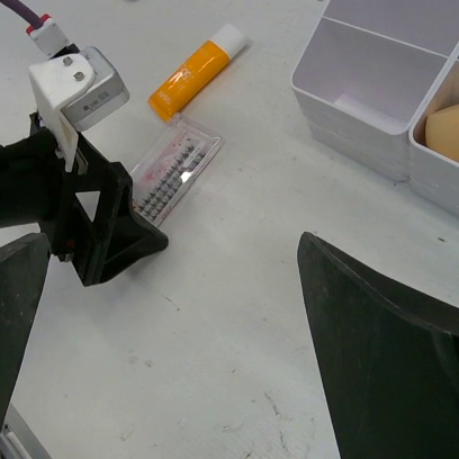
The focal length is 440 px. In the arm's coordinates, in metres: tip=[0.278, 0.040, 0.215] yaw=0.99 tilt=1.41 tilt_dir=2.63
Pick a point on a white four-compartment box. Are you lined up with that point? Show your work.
White four-compartment box: pixel (414, 32)
Where the gripper would land if lowered vertically: (295, 348)
Gap right in the picture ≈ 0.120 m
Gap up in the picture ≈ 0.203 m
Picture right, in the arm's axes = (cos(yaw), sin(yaw)) = (cos(0.99), sin(0.99)) = (0.549, 0.836)
Picture up, in the arm's axes = (-sin(yaw), cos(yaw)) = (-0.836, 0.549)
Move = gap right · picture right + gap up · picture up = 0.120 · (0.549, 0.836) + 0.203 · (-0.836, 0.549) = (-0.104, 0.212) m
New position = tip + move = (0.278, 0.040) + (-0.104, 0.212) = (0.174, 0.252) m
Distance to move = √((-0.104)² + 0.212²) = 0.236 m
Lined up (within 0.02 m)? 0.236 ≥ 0.02, so no
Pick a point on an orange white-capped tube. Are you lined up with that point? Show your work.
Orange white-capped tube: pixel (215, 54)
Where the gripper would land if lowered vertically: (295, 348)
Gap right in the picture ≈ -0.045 m
Gap up in the picture ≈ 0.279 m
Picture right, in the arm's axes = (cos(yaw), sin(yaw)) = (cos(0.99), sin(0.99)) = (0.549, 0.836)
Picture up, in the arm's axes = (-sin(yaw), cos(yaw)) = (-0.836, 0.549)
Move = gap right · picture right + gap up · picture up = -0.045 · (0.549, 0.836) + 0.279 · (-0.836, 0.549) = (-0.258, 0.116) m
New position = tip + move = (0.278, 0.040) + (-0.258, 0.116) = (0.020, 0.156) m
Distance to move = √((-0.258)² + 0.116²) = 0.283 m
Lined up (within 0.02 m)? 0.283 ≥ 0.02, so no
